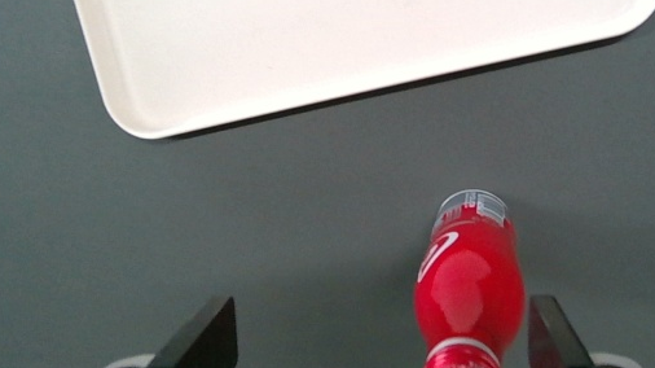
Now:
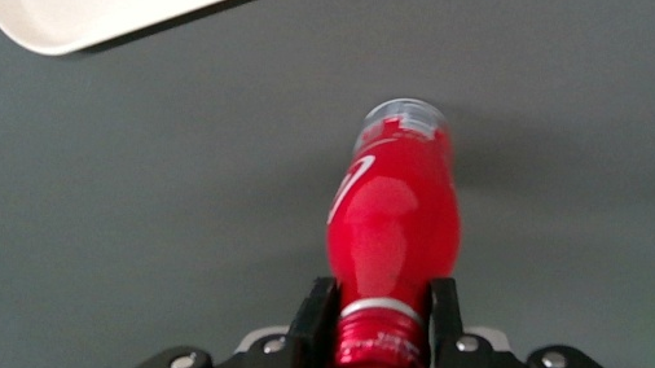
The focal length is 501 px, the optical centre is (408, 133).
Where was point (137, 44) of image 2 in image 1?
[220, 136]
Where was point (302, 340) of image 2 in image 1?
on the gripper
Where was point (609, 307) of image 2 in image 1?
out of view
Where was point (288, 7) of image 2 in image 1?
[350, 116]
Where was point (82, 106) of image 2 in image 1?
[161, 183]
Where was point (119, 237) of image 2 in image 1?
[168, 304]
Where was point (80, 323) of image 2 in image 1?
out of view
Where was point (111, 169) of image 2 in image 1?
[175, 240]
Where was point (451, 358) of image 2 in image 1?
on the gripper
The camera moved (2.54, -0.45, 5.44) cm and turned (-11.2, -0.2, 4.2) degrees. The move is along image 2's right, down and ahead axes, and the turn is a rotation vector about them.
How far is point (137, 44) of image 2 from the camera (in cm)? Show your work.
In image 1: (220, 136)
Lens distortion: small
Corrected for the turn = (220, 136) rotated by (11.2, 0.2, -4.2) degrees = (216, 51)
Parallax in x = 216 - 137 = 79 px
Pixels from centre = 216 - 408 = -192 px
Depth = (focal length * move right - pixels from centre * move ahead) / parallax = (501 * 2.54 - (-192) * 5.44) / 79 = (1272.54 - (-1044.48)) / 79 = 2317.02 / 79 = 29.3 cm
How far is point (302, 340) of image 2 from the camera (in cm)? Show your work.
In image 1: it moves with the camera, so can't triangulate
Estimated depth ≈ 11.7 cm
